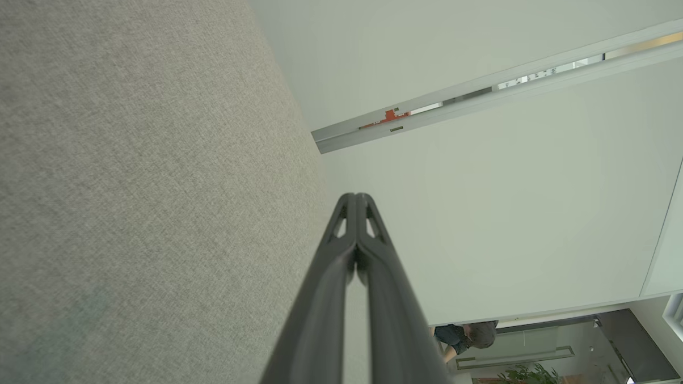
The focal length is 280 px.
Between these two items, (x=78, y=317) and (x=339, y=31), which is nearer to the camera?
(x=78, y=317)

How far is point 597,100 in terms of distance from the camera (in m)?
0.64

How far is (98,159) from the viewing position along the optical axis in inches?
5.76

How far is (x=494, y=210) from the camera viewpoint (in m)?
0.85

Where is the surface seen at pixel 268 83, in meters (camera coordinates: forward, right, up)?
(0.349, -0.093, 0.139)

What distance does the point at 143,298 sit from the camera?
15.4 centimetres

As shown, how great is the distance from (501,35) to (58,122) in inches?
29.48

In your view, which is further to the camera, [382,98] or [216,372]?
[382,98]

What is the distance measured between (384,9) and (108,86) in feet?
1.97

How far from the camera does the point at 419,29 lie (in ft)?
2.00

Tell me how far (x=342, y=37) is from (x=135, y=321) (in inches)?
26.15

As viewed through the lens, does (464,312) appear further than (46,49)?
Yes

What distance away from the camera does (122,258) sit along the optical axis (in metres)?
0.15

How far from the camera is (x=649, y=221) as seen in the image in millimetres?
784

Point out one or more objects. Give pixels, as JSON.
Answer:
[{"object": "person", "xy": [466, 336]}]

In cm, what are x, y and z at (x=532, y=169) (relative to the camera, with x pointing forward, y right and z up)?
(76.5, 54.1, 6.3)

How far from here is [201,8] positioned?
25.5 cm
